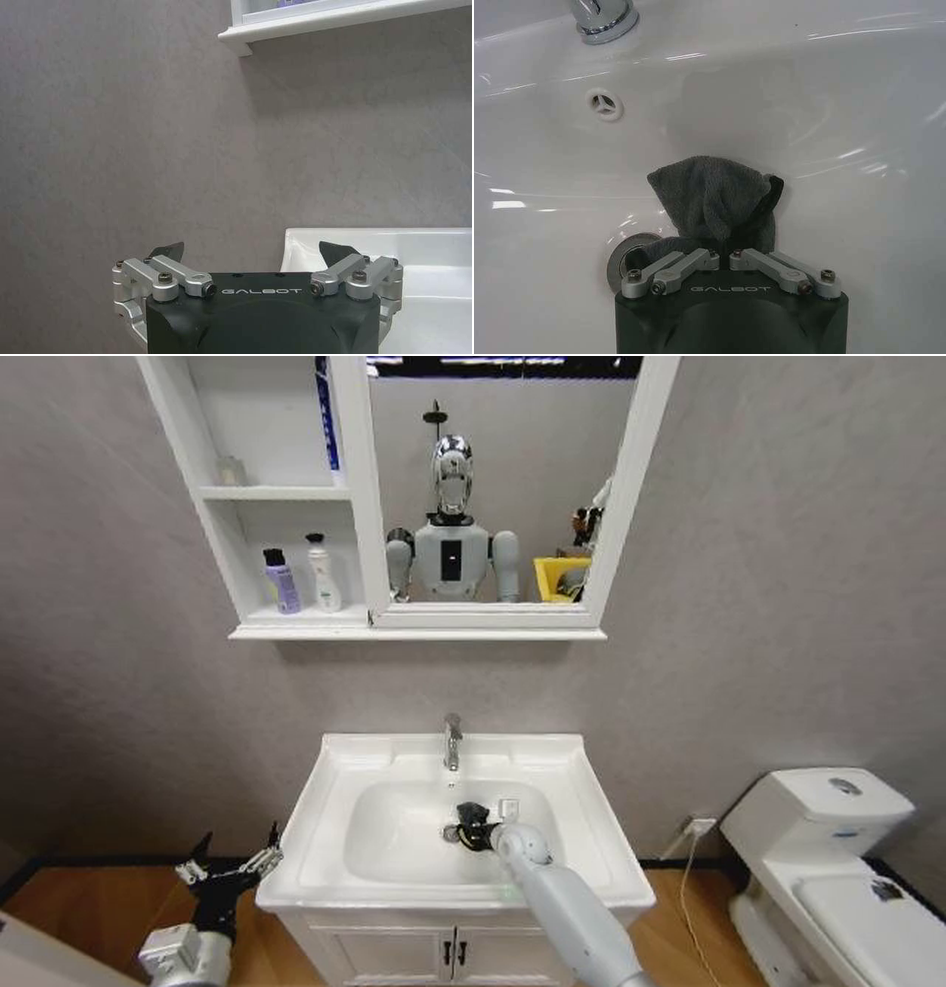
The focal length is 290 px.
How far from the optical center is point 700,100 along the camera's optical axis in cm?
21.1

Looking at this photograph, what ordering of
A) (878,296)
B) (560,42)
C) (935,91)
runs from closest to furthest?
(935,91) → (878,296) → (560,42)

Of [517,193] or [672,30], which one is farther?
[517,193]

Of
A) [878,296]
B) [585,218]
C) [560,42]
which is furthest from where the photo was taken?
[585,218]

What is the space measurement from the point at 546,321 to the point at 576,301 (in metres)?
0.031

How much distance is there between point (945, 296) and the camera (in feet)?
0.652

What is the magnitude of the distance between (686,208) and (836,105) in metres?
0.123

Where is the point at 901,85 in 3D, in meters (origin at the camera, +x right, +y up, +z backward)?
(0.118, 0.056, -0.173)

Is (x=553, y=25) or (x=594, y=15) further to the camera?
(x=553, y=25)

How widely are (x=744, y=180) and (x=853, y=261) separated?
11.0 centimetres

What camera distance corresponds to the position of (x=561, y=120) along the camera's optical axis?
241 millimetres

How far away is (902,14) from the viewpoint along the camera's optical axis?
0.546 feet

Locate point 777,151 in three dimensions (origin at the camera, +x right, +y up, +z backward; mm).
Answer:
(57, 22, -229)

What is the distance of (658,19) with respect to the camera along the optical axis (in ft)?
0.745

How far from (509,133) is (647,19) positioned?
6.08 inches

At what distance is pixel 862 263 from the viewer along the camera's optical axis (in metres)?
0.219

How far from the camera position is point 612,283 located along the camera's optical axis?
253mm

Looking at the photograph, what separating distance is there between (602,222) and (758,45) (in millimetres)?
207

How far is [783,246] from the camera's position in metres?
0.237

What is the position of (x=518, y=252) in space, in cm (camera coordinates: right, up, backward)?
(-18.5, -7.3, -28.3)

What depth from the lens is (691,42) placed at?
0.662 ft

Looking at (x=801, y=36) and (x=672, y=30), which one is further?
(x=672, y=30)

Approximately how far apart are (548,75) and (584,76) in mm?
34
